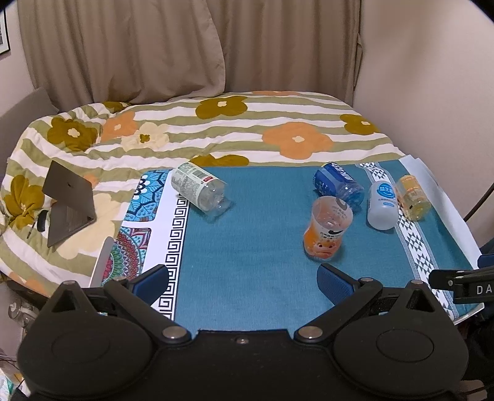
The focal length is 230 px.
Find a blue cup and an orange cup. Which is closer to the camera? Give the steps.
Blue cup: at (338, 182), depth ≈ 37.5 cm
Orange cup: at (326, 228), depth ≈ 28.0 cm
Comparison: 28.0 < 37.5
Closer to the camera: orange cup
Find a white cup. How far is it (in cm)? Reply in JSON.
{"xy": [382, 202], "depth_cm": 34.1}
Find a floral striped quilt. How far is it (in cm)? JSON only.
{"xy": [232, 123], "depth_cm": 98.8}
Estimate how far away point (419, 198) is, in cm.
34.9
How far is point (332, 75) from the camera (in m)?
1.29
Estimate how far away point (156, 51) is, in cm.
105.1
